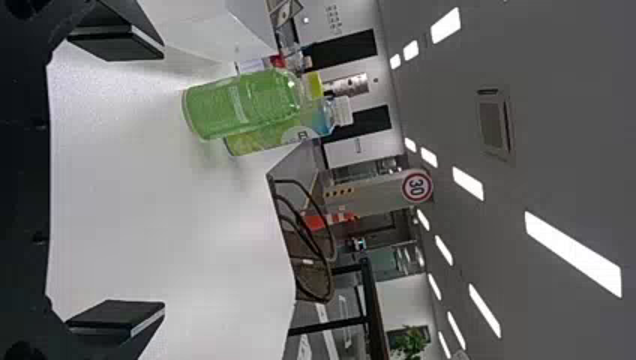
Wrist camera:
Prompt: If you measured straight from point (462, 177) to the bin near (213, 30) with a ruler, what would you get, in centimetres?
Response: 544 centimetres

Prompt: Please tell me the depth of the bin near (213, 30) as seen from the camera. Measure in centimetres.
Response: 34 centimetres

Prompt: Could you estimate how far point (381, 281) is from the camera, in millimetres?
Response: 10291 millimetres

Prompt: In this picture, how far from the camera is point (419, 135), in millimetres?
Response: 7467 millimetres

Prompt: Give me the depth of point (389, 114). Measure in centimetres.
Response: 947 centimetres

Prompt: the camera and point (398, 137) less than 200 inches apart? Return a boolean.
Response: false

